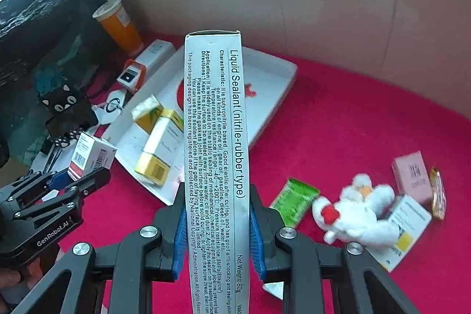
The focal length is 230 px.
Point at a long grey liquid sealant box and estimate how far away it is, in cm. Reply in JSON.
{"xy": [215, 120], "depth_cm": 10.3}
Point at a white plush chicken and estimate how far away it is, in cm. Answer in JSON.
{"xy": [347, 220], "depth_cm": 19.5}
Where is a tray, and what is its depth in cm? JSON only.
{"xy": [269, 75], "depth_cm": 41.2}
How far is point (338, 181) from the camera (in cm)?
27.7
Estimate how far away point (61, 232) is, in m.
0.13
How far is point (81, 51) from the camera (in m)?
0.57
